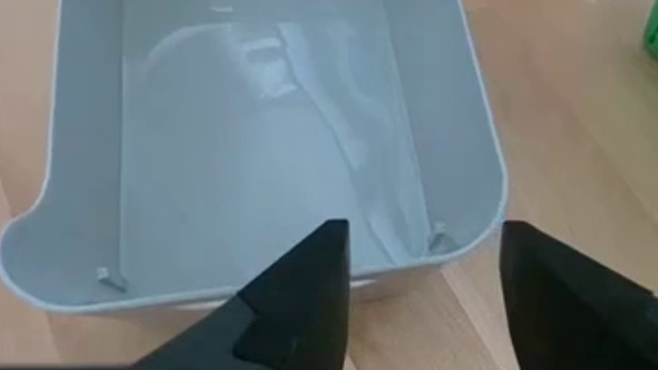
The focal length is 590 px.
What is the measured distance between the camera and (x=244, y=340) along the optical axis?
6.5 cm

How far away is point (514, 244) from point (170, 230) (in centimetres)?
17.1

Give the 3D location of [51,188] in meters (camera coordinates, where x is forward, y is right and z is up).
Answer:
(0.181, -0.082, -0.001)

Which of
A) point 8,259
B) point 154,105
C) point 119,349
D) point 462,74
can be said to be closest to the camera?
point 8,259

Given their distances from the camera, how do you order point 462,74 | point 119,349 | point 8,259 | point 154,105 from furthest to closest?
point 154,105, point 119,349, point 462,74, point 8,259

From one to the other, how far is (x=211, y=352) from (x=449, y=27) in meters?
0.158

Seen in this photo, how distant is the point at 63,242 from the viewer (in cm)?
18.7

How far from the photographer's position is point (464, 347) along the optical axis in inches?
8.71

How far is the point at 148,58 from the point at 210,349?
22.9 cm

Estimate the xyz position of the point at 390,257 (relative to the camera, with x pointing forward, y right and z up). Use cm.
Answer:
(23.4, 2.5, -2.9)

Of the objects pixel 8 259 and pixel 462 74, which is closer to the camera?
pixel 8 259

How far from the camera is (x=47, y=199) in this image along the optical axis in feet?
0.583

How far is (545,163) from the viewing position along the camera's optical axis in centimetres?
25.0

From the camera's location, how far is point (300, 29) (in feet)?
0.901

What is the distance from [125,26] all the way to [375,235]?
0.151 m

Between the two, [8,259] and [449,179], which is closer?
[8,259]

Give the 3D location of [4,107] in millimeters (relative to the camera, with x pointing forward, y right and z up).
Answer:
(260, -138, 33)

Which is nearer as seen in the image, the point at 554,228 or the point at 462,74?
the point at 462,74

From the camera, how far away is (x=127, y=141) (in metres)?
0.254

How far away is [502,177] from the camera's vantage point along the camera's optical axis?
0.522 feet

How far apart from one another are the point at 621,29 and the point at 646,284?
0.128 meters

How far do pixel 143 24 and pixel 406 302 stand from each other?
0.567 ft

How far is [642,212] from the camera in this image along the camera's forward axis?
0.792ft
